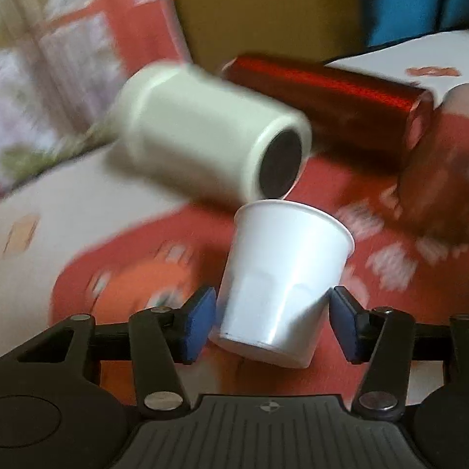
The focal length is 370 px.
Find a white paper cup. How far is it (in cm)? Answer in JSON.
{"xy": [291, 251], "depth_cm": 14.5}
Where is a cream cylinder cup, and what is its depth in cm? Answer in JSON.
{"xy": [199, 132], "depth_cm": 22.6}
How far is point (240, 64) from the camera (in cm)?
31.8
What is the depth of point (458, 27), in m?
0.44
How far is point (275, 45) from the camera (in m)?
0.50
